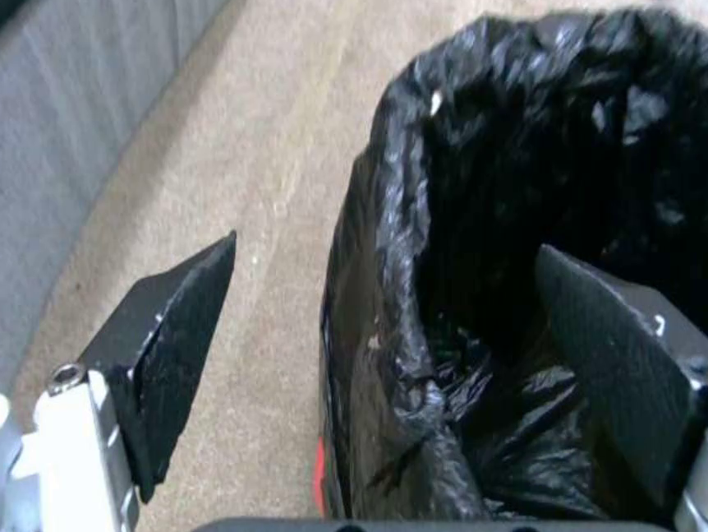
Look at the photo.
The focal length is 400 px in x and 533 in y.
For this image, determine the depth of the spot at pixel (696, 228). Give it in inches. 9.7
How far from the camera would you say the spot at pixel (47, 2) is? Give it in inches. 12.3
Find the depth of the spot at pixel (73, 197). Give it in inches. 15.3
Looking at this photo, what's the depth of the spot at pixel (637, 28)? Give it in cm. 21.1
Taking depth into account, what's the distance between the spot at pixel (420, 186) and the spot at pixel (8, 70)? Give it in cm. 32.3
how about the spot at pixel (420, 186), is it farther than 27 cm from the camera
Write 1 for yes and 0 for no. 0
